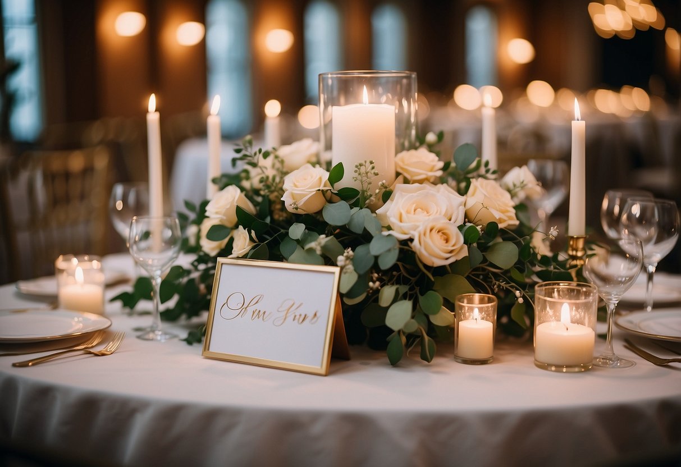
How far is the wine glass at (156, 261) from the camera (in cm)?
121.4
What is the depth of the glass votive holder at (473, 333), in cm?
106.8
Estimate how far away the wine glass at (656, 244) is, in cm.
130.9
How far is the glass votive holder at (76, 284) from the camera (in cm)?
139.5
